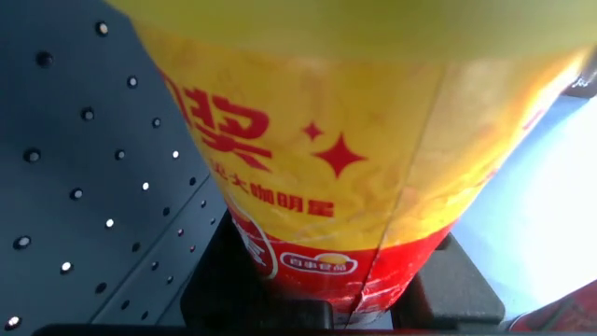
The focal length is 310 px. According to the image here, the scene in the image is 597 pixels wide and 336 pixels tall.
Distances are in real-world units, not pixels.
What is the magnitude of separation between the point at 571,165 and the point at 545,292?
0.467ft

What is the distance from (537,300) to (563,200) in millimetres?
103

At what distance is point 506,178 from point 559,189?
0.04m

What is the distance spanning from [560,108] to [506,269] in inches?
9.36

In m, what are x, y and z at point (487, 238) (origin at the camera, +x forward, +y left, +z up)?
(0.233, -0.145, -0.051)

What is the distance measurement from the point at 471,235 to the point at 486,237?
0.42 inches

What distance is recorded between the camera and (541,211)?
24.7 centimetres

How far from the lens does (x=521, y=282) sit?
0.689 feet

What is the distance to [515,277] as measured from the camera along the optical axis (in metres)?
0.21

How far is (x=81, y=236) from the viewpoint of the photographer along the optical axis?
0.465 ft

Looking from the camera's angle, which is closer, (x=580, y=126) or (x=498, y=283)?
(x=498, y=283)

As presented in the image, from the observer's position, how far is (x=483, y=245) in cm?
22.9

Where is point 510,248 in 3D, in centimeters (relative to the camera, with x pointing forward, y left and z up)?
(22.7, -15.9, -5.8)

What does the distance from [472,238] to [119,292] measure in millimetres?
244

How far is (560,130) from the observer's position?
0.31m

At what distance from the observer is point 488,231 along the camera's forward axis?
238mm

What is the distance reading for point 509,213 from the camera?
24.8 centimetres

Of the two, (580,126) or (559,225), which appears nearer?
(559,225)

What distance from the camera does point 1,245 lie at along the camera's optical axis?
0.378ft

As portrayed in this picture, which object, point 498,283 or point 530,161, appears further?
point 530,161

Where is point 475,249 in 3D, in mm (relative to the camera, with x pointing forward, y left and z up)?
(228, -133, -59)
